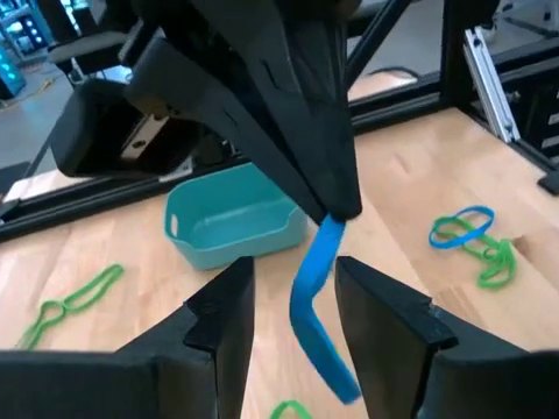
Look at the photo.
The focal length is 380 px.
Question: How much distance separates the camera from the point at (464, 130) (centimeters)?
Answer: It's roughly 51.0 centimeters from the lens.

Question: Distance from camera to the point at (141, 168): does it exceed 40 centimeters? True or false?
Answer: false

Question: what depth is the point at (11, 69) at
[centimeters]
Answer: Looks like 406.1 centimeters.

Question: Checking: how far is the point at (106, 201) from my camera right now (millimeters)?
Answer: It's roughly 538 millimeters from the lens.

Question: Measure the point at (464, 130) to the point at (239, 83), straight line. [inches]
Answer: About 18.6 inches, straight-line.

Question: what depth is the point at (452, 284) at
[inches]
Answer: Depth: 13.4 inches.

